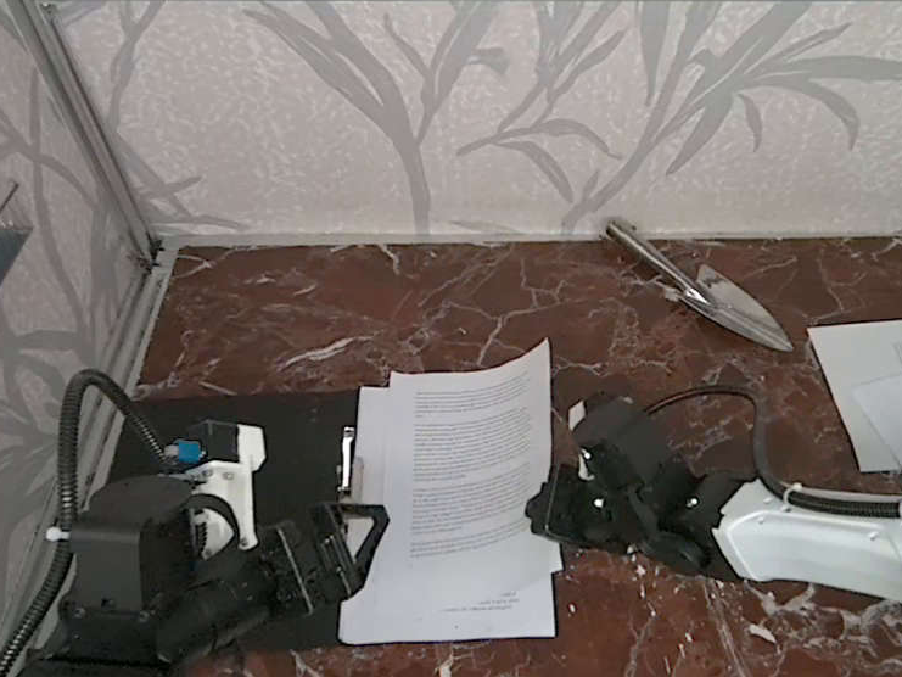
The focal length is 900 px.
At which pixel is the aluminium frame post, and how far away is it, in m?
(121, 191), 1.174 m
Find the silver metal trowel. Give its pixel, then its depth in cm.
(704, 289), 117.6 cm
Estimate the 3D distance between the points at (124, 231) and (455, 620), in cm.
72.3
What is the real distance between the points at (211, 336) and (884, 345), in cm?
85.1
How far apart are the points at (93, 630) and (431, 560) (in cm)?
45.9
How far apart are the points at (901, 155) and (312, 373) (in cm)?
81.5
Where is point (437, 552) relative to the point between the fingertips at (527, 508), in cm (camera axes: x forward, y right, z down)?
2.7, -9.4, 5.1
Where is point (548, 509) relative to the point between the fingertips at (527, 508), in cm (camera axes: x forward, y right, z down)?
-10.7, 1.9, -2.1
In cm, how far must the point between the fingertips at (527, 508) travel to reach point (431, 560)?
12.1
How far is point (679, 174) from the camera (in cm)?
120.8
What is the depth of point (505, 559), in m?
0.94
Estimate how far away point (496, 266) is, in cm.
122.0
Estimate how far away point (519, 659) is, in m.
0.88
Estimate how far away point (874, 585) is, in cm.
56.7
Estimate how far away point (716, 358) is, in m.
1.12
